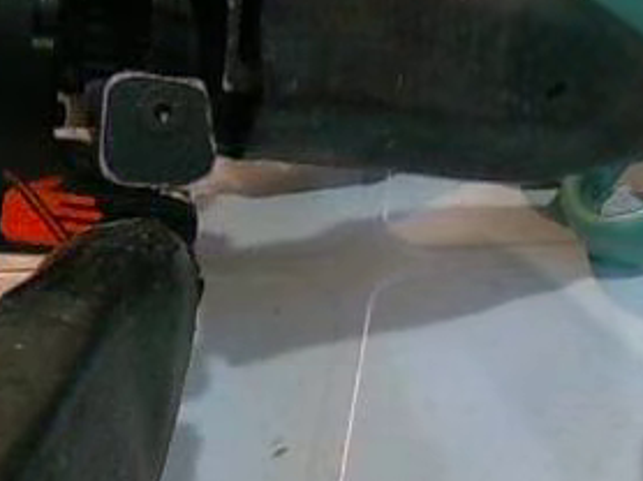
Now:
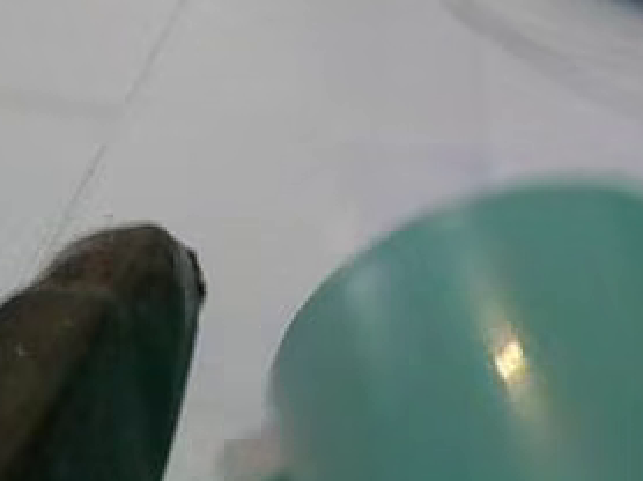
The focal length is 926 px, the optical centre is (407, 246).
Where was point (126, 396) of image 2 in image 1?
on the gripper
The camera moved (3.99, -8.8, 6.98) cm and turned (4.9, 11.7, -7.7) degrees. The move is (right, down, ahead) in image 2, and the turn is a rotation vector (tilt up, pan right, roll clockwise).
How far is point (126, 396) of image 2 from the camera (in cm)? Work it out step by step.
Match in image 1: it moves with the camera, so can't triangulate
Estimated depth: about 7.6 cm
